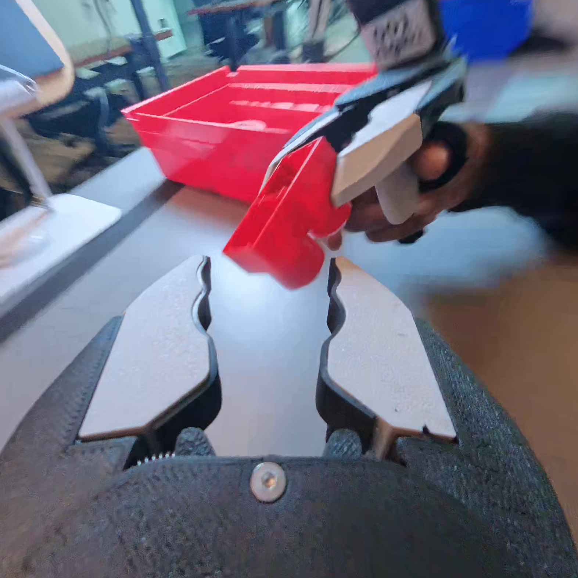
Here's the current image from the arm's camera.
I want the one farther from the camera, the spot at pixel (510, 405) or the spot at pixel (114, 111). Answer: It would be the spot at pixel (114, 111).
Calculate the distance from the spot at pixel (114, 111) to the spot at pixel (75, 287). Answer: Somewhere around 210.5 cm.
Which has the lower depth value, the spot at pixel (210, 169) or the spot at pixel (199, 107)? Answer: The nearer one is the spot at pixel (210, 169).
Tell me the distance between the spot at pixel (510, 405) and the spot at pixel (414, 125). Answer: ~18.2 cm
